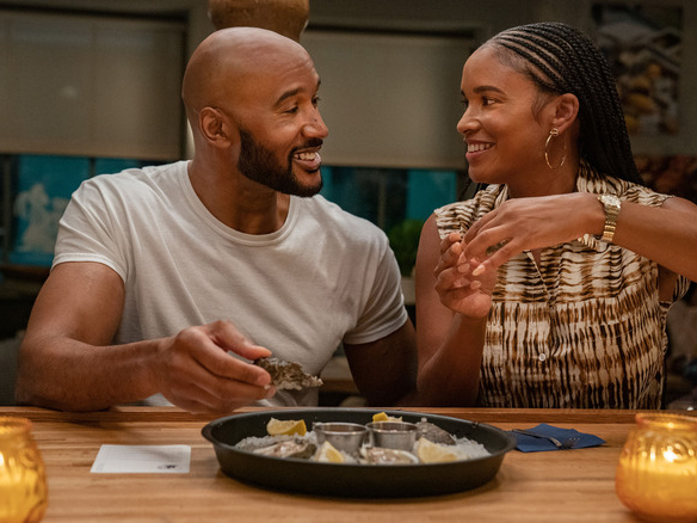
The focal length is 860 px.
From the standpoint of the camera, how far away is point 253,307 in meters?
1.92

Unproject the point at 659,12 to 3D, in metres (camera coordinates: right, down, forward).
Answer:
(2.05, -1.64, 5.64)

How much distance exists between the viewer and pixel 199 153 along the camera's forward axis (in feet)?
6.61

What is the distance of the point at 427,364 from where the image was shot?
5.70 feet

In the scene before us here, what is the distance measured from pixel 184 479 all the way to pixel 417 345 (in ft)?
3.38

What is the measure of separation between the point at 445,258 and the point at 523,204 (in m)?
0.16

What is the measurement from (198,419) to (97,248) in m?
0.52

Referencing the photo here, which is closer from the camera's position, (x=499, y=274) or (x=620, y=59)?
(x=499, y=274)

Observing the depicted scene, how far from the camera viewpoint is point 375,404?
2.09 metres

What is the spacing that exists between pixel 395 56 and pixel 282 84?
177 inches

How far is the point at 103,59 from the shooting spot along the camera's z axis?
236 inches

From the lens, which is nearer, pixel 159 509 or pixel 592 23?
pixel 159 509

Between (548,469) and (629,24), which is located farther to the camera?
(629,24)

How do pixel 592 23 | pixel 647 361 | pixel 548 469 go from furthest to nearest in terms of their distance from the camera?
pixel 592 23 > pixel 647 361 > pixel 548 469

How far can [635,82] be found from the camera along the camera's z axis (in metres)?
5.64

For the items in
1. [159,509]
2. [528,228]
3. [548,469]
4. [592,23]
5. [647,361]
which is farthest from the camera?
[592,23]

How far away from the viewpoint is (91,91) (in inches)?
235

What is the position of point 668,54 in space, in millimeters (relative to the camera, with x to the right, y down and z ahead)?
(2122, -1371, 5676)

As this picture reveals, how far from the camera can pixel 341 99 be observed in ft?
20.2

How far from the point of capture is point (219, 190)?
1961mm

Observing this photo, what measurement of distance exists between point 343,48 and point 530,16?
134cm

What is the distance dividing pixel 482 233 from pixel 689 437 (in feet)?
1.76

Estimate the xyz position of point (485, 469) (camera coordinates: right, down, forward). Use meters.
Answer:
(0.16, 0.25, 1.02)
